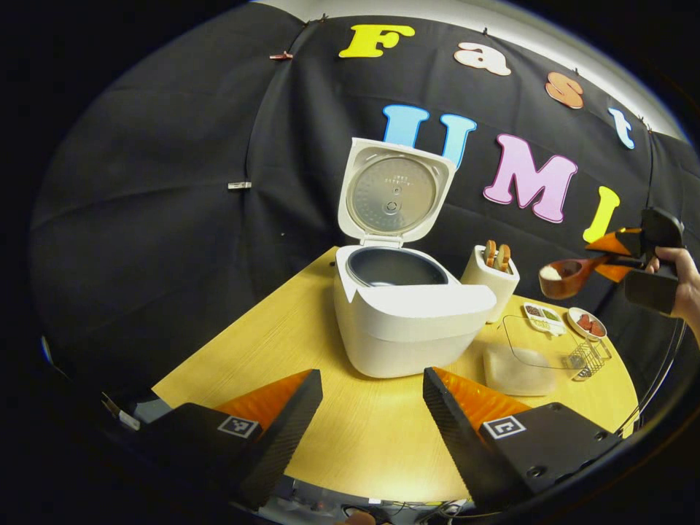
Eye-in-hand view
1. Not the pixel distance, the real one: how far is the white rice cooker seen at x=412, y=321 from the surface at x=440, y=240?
58.7 cm.
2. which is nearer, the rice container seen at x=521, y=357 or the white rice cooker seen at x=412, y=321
The white rice cooker.
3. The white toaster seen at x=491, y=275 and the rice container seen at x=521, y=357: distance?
23.2 cm.
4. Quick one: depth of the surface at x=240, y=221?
86.7 cm.
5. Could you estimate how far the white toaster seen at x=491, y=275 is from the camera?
47.1 cm.
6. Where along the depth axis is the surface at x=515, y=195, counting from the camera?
62.5 cm.
